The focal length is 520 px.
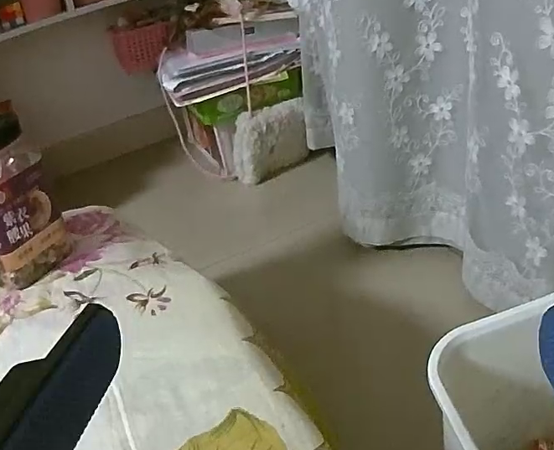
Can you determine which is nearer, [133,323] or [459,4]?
[133,323]

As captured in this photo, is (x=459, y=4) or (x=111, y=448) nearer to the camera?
(x=111, y=448)

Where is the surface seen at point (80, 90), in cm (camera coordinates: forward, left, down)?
(130.4, 54.2, -35.2)

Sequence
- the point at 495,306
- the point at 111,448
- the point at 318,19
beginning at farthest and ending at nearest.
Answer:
the point at 318,19 > the point at 495,306 > the point at 111,448

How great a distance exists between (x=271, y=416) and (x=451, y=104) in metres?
0.514

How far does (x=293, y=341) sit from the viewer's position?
0.747m

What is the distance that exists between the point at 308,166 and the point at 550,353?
108.6cm

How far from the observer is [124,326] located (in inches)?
17.25

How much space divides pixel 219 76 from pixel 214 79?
1.0 cm

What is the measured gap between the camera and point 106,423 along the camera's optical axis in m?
0.349

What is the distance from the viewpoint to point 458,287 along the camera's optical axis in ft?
2.491

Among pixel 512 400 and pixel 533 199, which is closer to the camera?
pixel 512 400

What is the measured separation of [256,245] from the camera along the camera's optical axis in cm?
96.7

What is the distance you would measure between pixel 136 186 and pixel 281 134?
0.402m

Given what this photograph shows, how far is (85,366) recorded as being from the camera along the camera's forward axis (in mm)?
97

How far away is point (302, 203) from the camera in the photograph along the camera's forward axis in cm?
104.9

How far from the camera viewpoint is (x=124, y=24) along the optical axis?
1234mm

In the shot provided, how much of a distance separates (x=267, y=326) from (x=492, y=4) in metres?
0.550

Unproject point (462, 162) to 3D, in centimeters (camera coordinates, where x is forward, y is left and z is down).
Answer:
(70.7, -26.6, -8.8)

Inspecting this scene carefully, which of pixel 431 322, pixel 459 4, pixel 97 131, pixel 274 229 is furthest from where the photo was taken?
pixel 97 131

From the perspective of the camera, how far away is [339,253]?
0.892 m

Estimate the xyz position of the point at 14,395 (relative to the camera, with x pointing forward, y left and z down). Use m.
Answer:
(0.080, 0.047, 0.031)

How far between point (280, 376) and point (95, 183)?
1073mm
